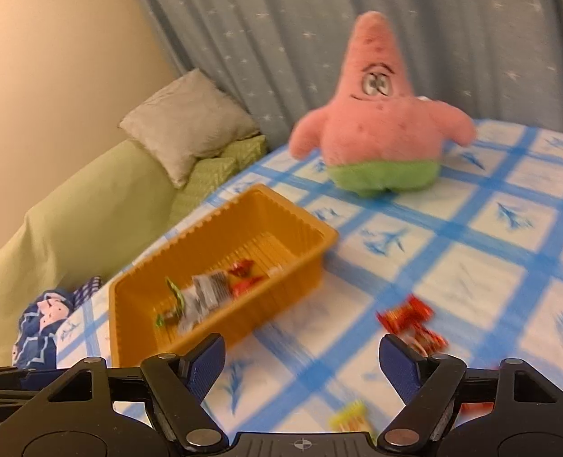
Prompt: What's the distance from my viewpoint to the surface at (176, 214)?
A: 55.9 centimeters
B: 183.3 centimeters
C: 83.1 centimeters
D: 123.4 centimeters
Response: D

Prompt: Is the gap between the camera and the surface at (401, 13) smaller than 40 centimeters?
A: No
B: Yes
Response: A

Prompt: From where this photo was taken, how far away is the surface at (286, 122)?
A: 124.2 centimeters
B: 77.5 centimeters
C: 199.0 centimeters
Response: A

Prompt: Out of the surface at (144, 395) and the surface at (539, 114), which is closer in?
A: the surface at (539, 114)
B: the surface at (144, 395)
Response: B

